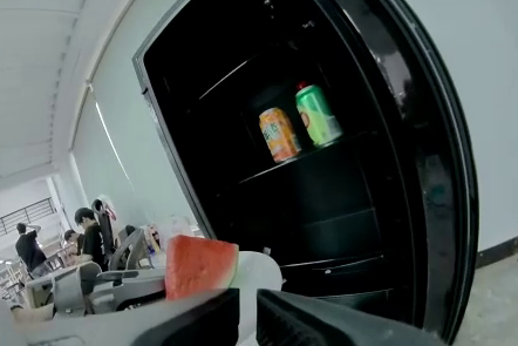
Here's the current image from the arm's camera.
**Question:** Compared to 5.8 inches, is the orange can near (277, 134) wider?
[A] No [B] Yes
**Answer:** A

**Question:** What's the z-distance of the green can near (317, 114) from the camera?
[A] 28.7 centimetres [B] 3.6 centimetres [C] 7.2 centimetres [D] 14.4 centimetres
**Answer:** A

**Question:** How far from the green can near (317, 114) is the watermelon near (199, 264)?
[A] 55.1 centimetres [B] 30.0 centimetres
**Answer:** B

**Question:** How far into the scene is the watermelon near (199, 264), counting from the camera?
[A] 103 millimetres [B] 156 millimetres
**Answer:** B

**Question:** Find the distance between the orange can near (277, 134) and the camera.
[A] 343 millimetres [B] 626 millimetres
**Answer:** A

